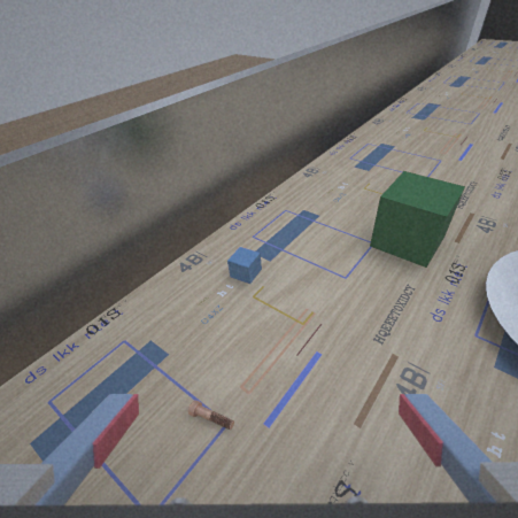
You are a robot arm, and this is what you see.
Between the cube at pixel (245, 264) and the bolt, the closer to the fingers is the bolt.
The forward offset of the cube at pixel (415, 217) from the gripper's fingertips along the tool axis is 0.15m.
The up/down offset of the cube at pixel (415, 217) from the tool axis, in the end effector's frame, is 0.08m up.
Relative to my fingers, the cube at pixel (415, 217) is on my right.
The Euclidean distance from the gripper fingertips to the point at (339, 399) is 0.09m.
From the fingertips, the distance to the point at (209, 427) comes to 0.09m.
